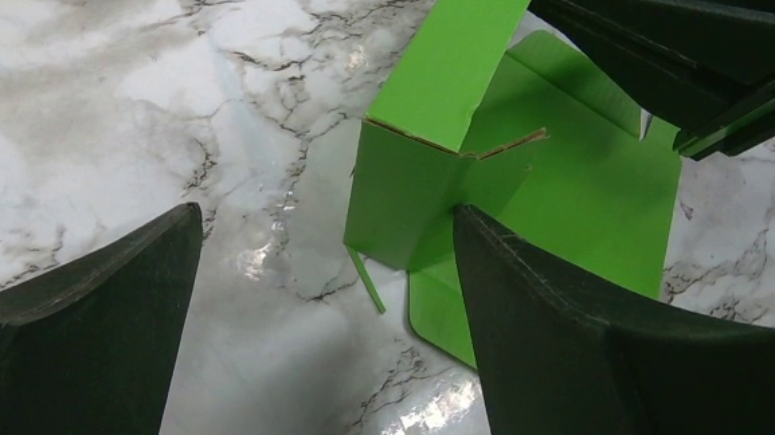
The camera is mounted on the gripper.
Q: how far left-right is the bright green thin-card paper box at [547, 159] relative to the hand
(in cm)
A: 9.3 to the right
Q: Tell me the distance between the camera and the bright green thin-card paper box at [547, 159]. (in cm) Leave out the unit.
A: 23.0
